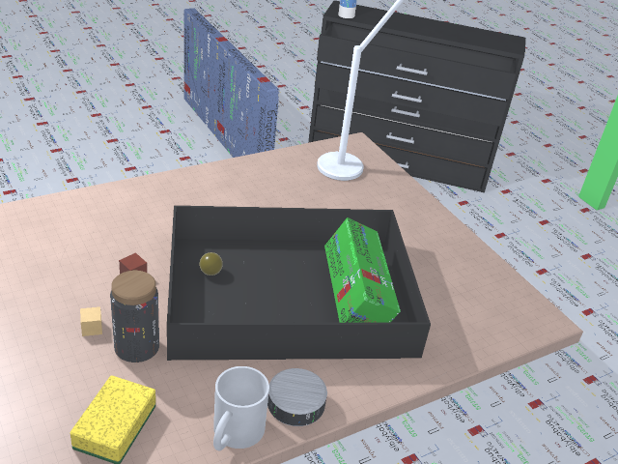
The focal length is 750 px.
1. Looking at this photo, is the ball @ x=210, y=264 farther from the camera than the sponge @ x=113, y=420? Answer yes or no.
yes
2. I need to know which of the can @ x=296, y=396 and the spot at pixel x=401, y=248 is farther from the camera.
The farther one is the spot at pixel x=401, y=248.
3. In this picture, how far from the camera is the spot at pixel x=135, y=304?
Around 1.06 m.
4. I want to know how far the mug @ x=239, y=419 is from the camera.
0.99 m from the camera.
